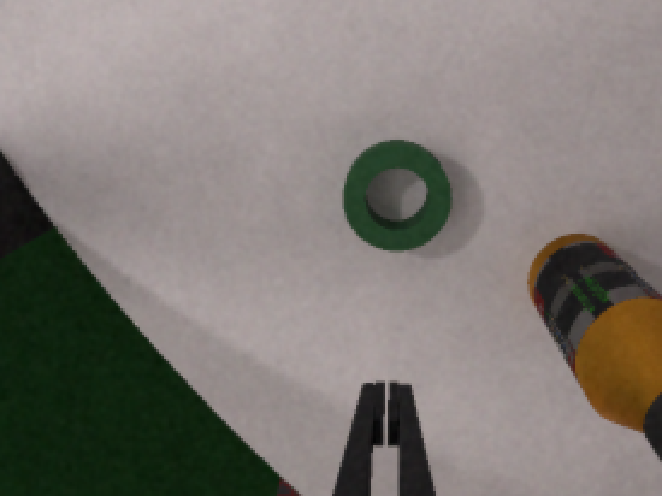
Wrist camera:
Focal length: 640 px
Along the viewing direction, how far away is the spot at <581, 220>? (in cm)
Around 33.0 centimetres.
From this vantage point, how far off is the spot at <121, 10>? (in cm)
Around 31.4 centimetres.
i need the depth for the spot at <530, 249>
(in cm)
Around 33.7 centimetres.
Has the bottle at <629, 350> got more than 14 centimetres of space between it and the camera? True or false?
True.
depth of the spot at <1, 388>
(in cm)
Around 65.1 centimetres.
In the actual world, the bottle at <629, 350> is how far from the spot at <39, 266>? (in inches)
Around 31.8 inches.
